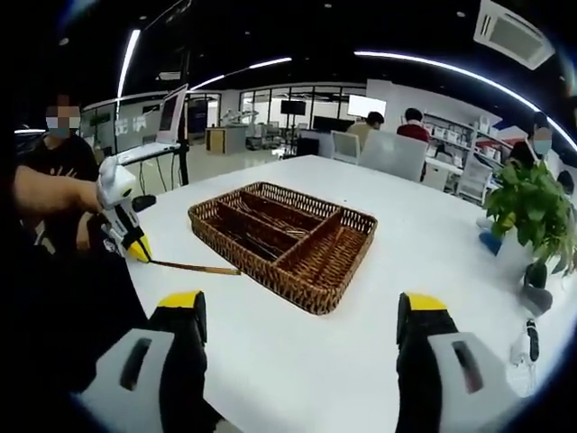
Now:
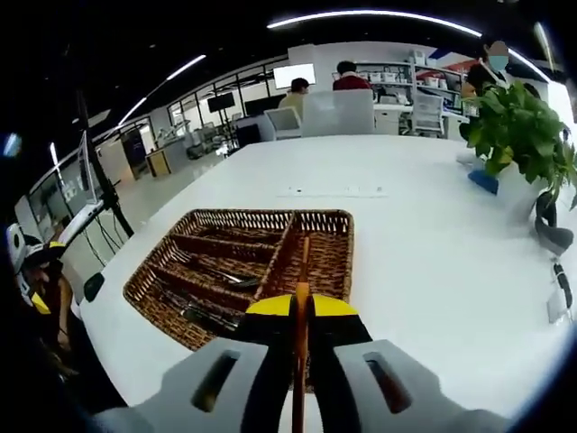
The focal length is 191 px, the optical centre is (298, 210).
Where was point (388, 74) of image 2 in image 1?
[451, 132]
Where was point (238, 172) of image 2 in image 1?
[299, 172]
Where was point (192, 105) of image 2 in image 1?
[264, 99]
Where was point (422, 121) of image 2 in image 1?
[467, 187]
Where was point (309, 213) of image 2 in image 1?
[350, 211]
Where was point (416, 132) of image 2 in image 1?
[459, 196]
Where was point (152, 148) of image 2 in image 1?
[214, 124]
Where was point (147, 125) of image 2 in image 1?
[216, 101]
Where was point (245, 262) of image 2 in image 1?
[294, 227]
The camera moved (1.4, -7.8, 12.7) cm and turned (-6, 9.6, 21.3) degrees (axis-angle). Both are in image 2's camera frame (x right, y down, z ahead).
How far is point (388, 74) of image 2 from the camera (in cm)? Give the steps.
In image 1: (451, 132)
Lens distortion: too large to triangulate
Depth by eye ~ 334.7 cm
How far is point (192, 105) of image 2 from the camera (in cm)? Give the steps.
In image 1: (264, 99)
Lens distortion: too large to triangulate
Depth by eye ~ 467.5 cm
